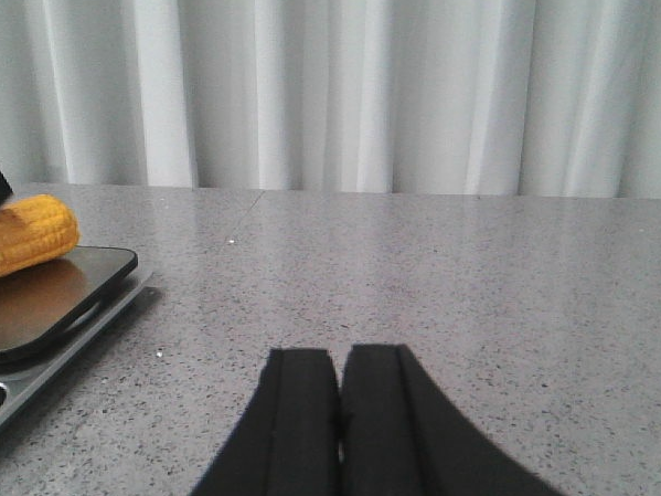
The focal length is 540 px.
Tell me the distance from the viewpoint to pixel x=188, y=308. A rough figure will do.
39 centimetres.
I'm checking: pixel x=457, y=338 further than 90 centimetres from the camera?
Nope.
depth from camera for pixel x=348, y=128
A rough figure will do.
70 centimetres.
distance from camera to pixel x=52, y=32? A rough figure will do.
66 centimetres.
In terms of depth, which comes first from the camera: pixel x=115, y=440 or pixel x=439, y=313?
Pixel x=115, y=440.
